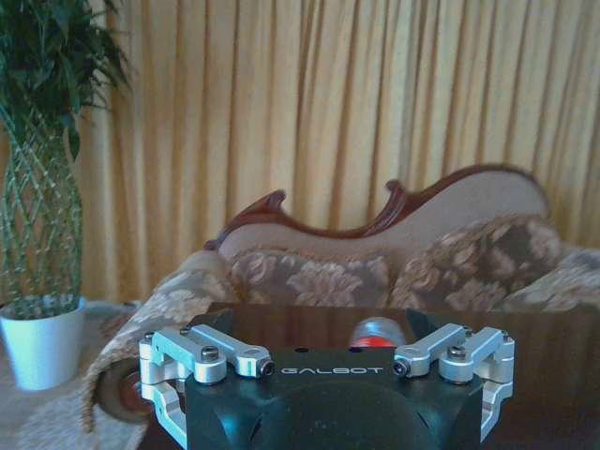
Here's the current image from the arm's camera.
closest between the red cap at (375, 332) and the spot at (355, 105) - the red cap at (375, 332)
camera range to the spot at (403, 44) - 2.16 meters
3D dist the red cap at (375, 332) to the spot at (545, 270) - 1.49 meters
